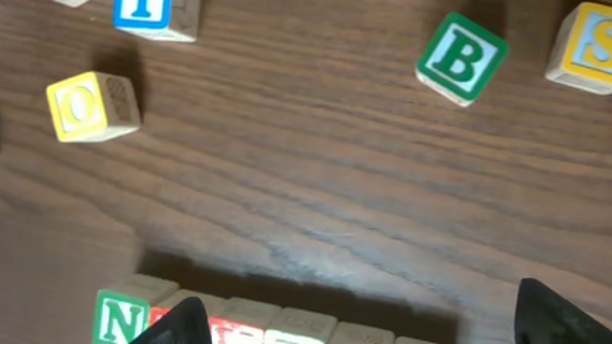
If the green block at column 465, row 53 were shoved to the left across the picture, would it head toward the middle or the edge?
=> the middle
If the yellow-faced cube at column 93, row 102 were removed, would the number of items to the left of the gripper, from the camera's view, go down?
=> yes
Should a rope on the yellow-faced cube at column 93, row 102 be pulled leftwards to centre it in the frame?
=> no
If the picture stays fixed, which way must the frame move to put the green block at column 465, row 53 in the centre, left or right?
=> right
